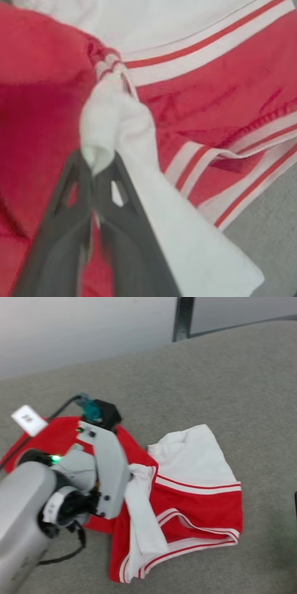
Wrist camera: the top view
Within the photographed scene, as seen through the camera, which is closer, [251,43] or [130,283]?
[130,283]

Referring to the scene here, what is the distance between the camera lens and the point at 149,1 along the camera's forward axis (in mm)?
190

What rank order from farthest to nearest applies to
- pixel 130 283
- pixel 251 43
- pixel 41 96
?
pixel 251 43
pixel 41 96
pixel 130 283

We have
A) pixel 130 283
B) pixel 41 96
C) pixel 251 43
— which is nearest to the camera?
pixel 130 283

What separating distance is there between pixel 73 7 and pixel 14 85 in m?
0.06

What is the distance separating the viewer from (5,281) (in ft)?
0.52

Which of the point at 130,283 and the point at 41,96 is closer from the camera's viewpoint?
the point at 130,283

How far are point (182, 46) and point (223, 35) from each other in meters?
0.03

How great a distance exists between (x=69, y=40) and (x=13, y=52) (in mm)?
23

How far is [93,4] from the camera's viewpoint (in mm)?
176

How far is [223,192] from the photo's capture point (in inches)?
8.59

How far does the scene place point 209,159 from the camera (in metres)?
0.20

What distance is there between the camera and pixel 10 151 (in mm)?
151

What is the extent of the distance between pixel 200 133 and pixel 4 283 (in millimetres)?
122

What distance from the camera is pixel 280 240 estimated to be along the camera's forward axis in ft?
0.85

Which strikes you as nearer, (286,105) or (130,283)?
(130,283)

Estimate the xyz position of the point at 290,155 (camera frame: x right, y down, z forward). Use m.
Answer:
(0.085, 0.004, 0.232)

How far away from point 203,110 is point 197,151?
2.6 cm

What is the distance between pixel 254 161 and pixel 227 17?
0.08 m

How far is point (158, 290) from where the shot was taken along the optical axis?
0.07 meters

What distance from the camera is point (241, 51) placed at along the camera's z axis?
0.676 ft

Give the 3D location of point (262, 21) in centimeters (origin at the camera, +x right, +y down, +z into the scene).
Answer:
(6.5, -7.2, 20.7)

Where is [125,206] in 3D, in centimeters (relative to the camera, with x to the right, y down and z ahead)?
(-0.5, 1.3, 8.3)
